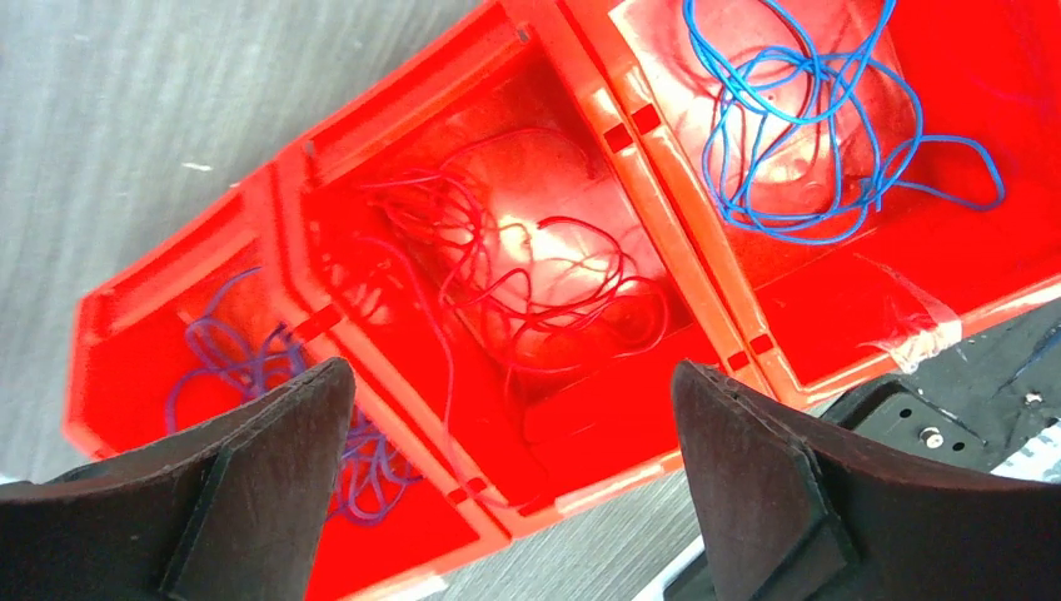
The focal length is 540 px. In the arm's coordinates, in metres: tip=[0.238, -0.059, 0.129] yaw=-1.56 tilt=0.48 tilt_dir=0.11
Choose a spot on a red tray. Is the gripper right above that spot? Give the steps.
Red tray: pixel (852, 307)
Spot straight below the gripper: (534, 247)
Error right in the image ≈ 0.125 m
Error up in the image ≈ -0.007 m
Image right, in the arm's axes = (cos(yaw), sin(yaw)) = (cos(-1.56), sin(-1.56)) = (0.011, -1.000)
Image up, in the arm's axes = (-sin(yaw), cos(yaw)) = (1.000, 0.011)
Move = error right * image right + error up * image up = 0.125 * (0.011, -1.000) + (-0.007) * (1.000, 0.011) = (-0.006, -0.125) m
New position = tip + move = (0.238, -0.059) + (-0.006, -0.125) = (0.232, -0.184) m
Distance to move = sqrt((-0.006)^2 + (-0.125)^2) = 0.125 m
Lined up (within 0.02 m)? 0.125 >= 0.02, so no
